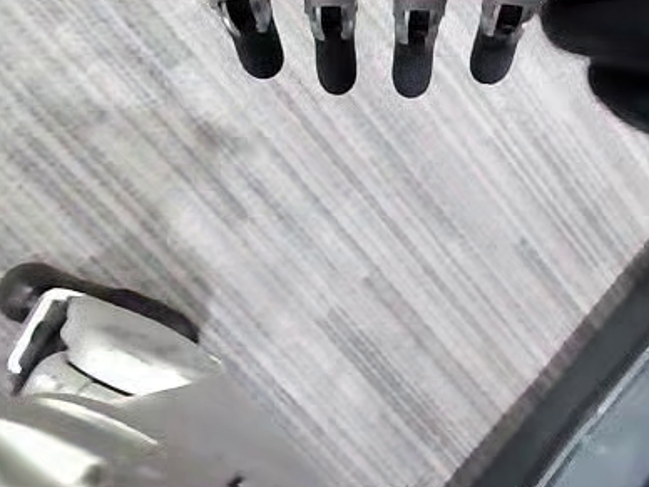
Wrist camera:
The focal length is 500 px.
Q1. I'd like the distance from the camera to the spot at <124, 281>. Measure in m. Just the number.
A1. 0.541

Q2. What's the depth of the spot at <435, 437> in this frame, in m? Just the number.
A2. 0.607

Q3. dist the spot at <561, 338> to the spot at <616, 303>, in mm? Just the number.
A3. 101

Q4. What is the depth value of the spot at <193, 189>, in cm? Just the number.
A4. 54.6

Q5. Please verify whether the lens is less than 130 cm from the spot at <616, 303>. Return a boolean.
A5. True

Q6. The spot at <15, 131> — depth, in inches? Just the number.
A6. 20.3

